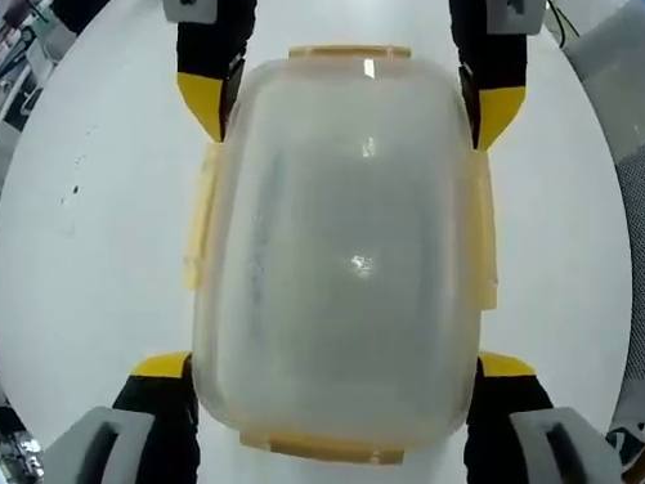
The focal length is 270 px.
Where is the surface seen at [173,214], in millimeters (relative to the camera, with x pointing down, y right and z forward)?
(-20, -118, 192)

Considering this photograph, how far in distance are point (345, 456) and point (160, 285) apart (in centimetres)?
17.4

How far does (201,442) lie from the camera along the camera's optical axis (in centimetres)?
15.6

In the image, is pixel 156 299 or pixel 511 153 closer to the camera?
pixel 511 153

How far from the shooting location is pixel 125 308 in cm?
18.6

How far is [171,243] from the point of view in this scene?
18.7 cm

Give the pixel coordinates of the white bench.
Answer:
(83, 252)

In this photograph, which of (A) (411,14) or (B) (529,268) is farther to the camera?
(A) (411,14)

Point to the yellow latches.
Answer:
[205, 233]

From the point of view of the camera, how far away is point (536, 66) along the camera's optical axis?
173 millimetres

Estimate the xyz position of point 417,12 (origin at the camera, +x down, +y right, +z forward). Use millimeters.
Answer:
(-249, 97, 204)

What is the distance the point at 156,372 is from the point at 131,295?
0.493 feet

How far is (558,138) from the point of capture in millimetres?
157

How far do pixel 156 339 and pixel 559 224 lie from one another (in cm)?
32.0

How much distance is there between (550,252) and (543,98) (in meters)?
0.153

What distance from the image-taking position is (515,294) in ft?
0.471

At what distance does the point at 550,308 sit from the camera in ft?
0.447

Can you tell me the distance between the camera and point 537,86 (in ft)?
0.554

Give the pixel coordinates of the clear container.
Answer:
(340, 265)

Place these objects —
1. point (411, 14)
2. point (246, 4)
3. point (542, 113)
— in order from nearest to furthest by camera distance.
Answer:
1. point (246, 4)
2. point (542, 113)
3. point (411, 14)
